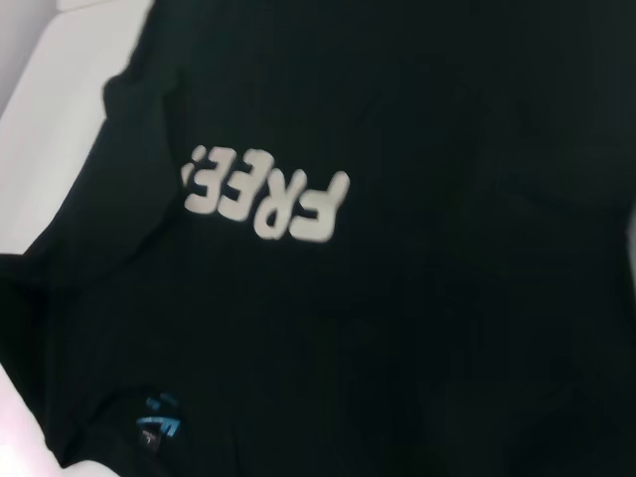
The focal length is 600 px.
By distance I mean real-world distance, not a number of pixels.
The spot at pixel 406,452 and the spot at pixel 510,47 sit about 22.6 cm from each other.
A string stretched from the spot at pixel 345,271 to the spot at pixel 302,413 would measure 8.4 cm.
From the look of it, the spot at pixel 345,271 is 35.3 cm from the camera.
